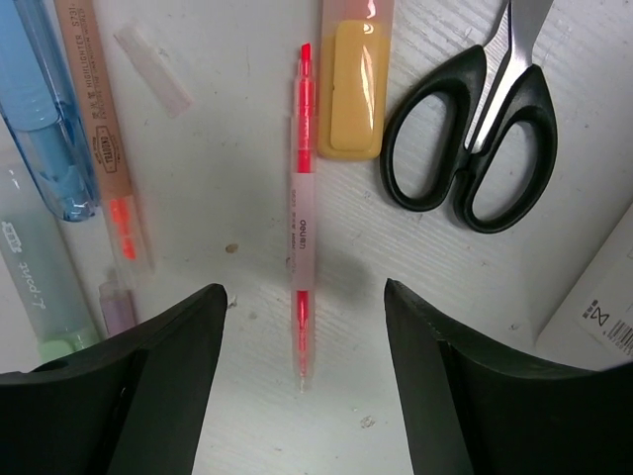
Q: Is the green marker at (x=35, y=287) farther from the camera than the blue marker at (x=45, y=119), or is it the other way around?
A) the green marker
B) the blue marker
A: A
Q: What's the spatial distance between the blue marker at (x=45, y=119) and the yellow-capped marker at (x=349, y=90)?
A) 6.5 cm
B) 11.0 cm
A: B
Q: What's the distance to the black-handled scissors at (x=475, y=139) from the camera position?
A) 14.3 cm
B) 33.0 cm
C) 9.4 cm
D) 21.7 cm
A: A
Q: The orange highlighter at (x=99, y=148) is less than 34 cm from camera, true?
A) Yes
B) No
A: A
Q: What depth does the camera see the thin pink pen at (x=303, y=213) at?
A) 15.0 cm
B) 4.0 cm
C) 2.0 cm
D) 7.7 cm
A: A
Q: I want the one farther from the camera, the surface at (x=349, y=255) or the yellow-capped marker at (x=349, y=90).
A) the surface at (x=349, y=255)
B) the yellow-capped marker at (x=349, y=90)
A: A
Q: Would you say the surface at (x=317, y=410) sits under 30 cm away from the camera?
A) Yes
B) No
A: A
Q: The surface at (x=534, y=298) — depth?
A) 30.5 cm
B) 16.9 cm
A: B
